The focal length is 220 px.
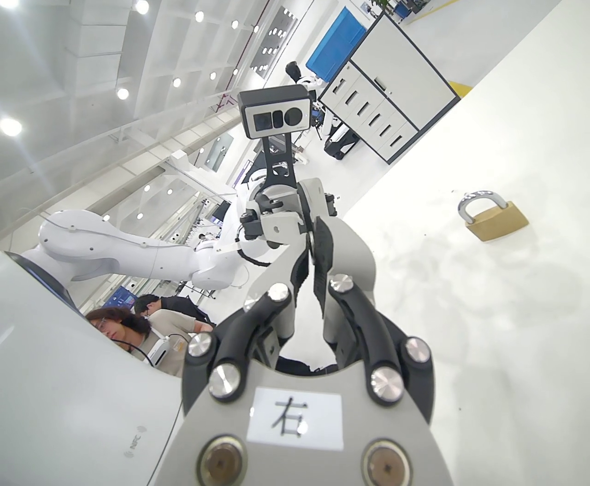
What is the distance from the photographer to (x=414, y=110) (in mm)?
1718

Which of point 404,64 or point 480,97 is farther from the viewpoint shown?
point 404,64

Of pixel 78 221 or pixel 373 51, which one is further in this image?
pixel 373 51

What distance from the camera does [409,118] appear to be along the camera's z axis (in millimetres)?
1767

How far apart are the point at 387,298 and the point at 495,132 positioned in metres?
0.28

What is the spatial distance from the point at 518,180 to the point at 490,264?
103 mm

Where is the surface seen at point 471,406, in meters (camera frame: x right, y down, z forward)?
(0.139, 0.141, 0.157)

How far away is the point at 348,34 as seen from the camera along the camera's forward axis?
5.335ft

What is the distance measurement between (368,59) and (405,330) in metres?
1.95

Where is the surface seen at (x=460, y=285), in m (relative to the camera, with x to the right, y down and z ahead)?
(0.172, 0.059, 0.223)

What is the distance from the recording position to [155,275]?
0.49 metres

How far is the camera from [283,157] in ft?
0.83

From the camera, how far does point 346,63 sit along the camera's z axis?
1620 mm

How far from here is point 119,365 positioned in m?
0.32

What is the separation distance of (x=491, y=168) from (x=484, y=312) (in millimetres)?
188

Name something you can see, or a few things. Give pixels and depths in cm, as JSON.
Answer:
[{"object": "gold lock", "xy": [496, 219], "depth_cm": 20.1}, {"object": "white cabinet", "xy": [391, 105], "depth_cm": 172.9}]

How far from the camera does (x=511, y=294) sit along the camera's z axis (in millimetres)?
177

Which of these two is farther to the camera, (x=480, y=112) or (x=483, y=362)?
(x=480, y=112)
